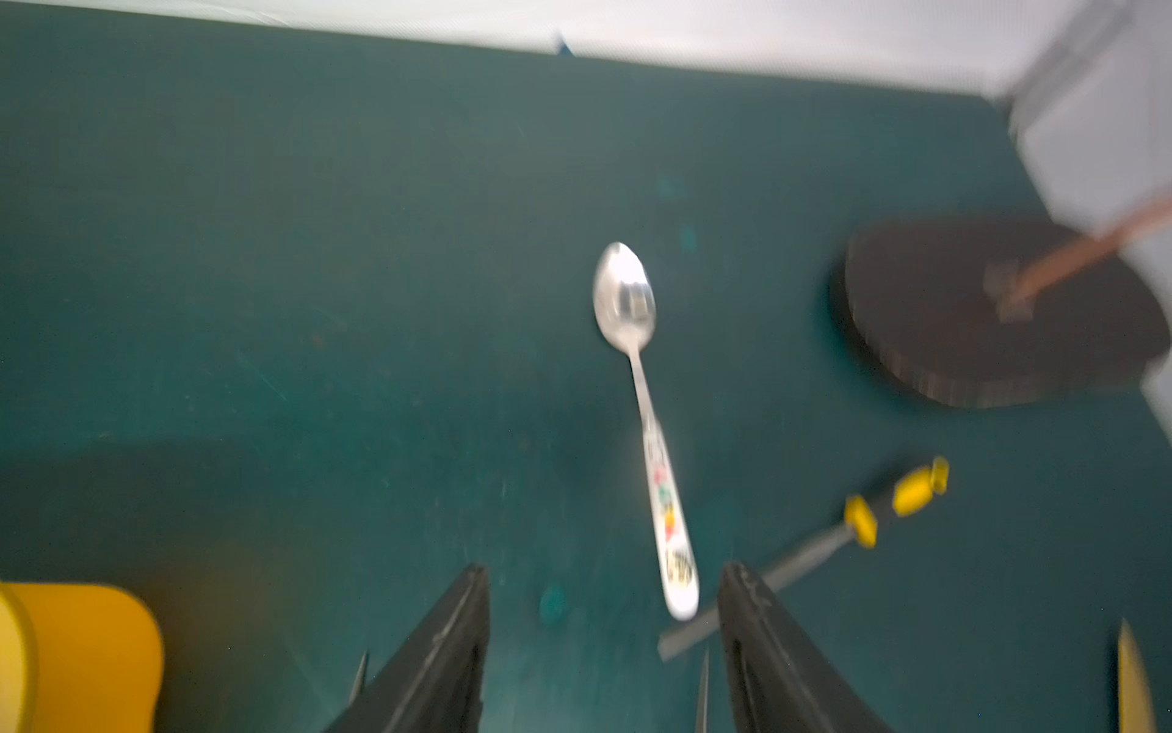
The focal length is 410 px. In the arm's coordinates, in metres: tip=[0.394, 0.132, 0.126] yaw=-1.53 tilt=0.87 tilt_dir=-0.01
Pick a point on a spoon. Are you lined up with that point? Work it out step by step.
Spoon: at (640, 393)
Spot straight below the gripper: (575, 573)
Gap right in the picture ≈ 0.037 m
Gap up in the picture ≈ 0.090 m
Picture right, in the arm's axes = (cos(yaw), sin(yaw)) = (cos(-1.53), sin(-1.53)) = (0.041, -0.999)
Picture up, in the arm's axes = (-sin(yaw), cos(yaw)) = (0.999, 0.041)
Move = gap right × picture right + gap up × picture up = 0.037 × (0.041, -0.999) + 0.090 × (0.999, 0.041) = (0.091, -0.033) m
New position = tip + move = (0.394, 0.132) + (0.091, -0.033) = (0.485, 0.099) m
Length of the move = √(0.091² + (-0.033)²) = 0.097 m
Lined up (within 0.02 m)? 0.097 ≥ 0.02, so no
